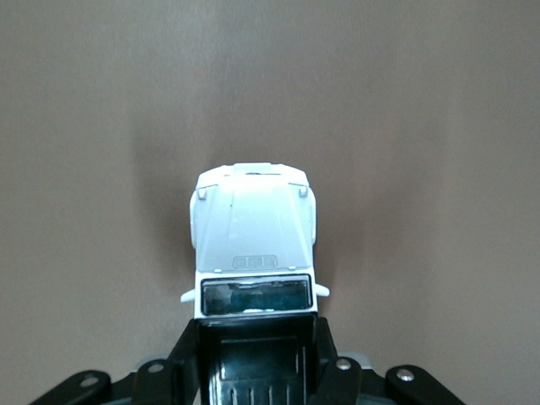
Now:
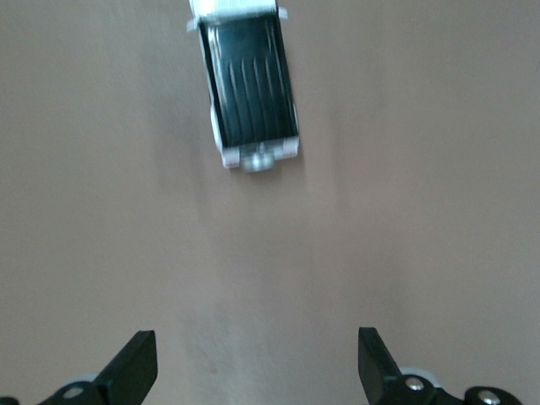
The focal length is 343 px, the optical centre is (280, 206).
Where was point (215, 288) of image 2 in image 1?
[164, 307]
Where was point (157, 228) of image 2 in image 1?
[86, 207]
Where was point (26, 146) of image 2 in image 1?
out of view
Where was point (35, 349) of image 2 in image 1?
out of view
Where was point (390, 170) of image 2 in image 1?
[445, 168]
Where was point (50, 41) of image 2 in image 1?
out of view
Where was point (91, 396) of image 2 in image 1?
on the gripper
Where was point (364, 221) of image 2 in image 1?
[396, 237]
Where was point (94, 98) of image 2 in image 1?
out of view
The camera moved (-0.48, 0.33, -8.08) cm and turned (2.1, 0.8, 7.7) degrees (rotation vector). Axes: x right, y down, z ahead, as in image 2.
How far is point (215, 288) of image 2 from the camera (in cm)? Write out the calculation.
Same point in image 1: (164, 307)
Lens distortion: small
Without the rotation = (164, 307) rotated by (-2.1, -0.8, -7.7) degrees = (173, 337)
Shift in y = 337 - 288 = 49 px
Pixels from centre = 337 - 206 = 131 px
Depth = (focal length * move down - pixels from centre * move ahead) / shift = (343 * 0.33 - 131 * (-8.08)) / 49 = (113.19 - (-1058.48)) / 49 = 1171.67 / 49 = 23.9 cm
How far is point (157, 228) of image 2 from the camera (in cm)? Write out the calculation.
Same point in image 1: (86, 207)
Lens distortion: small
Without the rotation = (86, 207) rotated by (-2.1, -0.8, -7.7) degrees = (82, 246)
Shift in x = 82 - 157 = -75 px
Pixels from centre = 82 - 280 = -198 px
Depth = (focal length * move right - pixels from centre * move ahead) / shift = (343 * (-0.48) - (-198) * (-8.08)) / (-75) = (-164.64 - 1599.84) / (-75) = -1764.48 / (-75) = 23.5 cm
